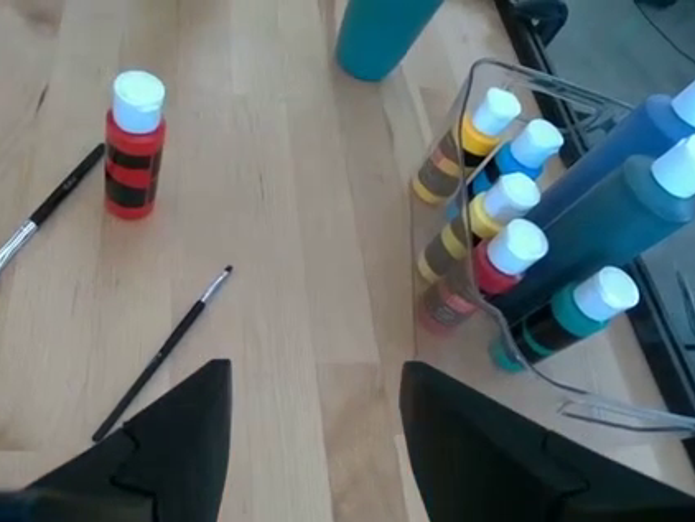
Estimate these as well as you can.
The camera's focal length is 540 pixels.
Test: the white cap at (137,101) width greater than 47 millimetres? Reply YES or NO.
NO

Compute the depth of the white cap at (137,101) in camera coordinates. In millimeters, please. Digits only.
283

